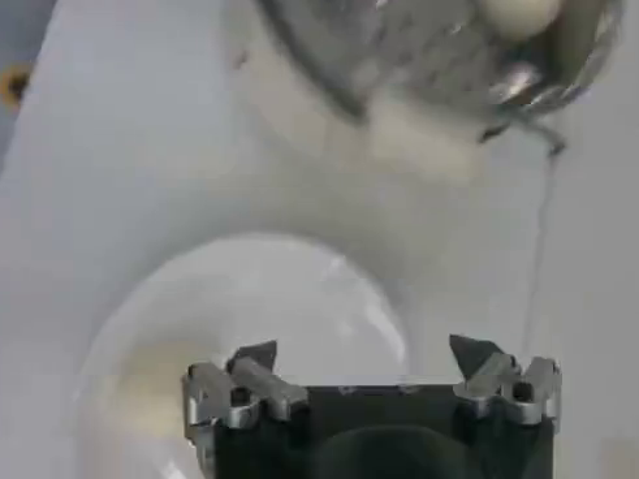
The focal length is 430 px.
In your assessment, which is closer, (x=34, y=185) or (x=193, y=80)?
(x=34, y=185)

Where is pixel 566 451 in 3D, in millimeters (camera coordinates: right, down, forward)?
(284, 243, 462)

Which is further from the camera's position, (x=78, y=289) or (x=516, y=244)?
(x=516, y=244)

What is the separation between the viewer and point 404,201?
49.4cm

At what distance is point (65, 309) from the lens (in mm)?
370

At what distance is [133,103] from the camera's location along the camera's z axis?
403mm

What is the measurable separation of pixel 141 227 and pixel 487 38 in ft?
1.154

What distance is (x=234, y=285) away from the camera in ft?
1.344

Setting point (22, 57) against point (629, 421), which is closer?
point (629, 421)

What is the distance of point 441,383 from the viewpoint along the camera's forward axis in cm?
50.4

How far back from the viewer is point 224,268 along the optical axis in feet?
1.315

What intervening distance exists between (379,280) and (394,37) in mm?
251

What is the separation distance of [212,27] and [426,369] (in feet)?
1.420

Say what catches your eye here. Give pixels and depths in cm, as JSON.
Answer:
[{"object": "plate", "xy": [253, 313], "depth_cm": 41.8}, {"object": "steamer", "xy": [449, 65], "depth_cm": 34.6}]

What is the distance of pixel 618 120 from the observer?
1.665 feet

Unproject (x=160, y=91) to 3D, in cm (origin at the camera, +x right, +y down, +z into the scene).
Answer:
(-15.0, -13.9, 41.2)

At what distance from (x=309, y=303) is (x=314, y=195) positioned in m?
0.114

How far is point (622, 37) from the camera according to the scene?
53.0 centimetres
